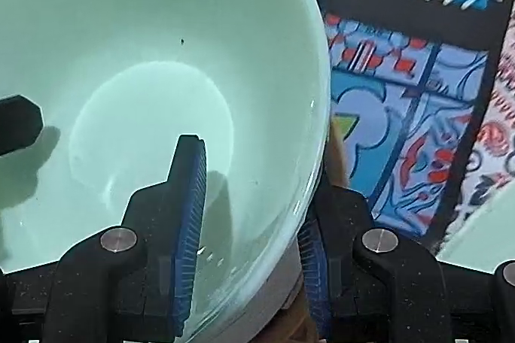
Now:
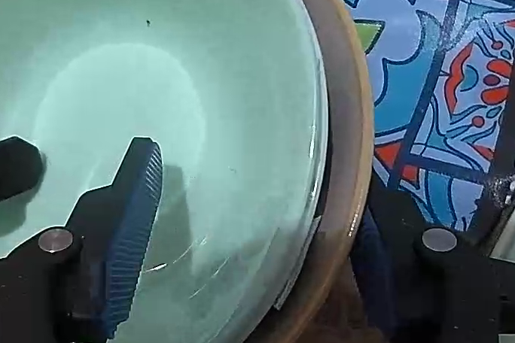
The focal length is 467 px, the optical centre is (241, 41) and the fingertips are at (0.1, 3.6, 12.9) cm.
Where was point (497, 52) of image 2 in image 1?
[445, 142]
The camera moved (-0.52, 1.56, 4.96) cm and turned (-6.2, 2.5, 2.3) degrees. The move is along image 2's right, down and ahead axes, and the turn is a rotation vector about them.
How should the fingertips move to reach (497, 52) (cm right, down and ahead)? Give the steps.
Same point in image 1: (445, 142)
Lens distortion: too large to triangulate
Depth: about 13.5 cm
Right of the camera: about 8.3 cm
Down from the camera: about 0.4 cm
Offset = (right, down, depth) - fingertips = (8.3, 0.4, 13.5) - (0.1, 3.6, 12.9) = (8.2, -3.2, 0.6) cm
Would closing now pinch that exact spot? no
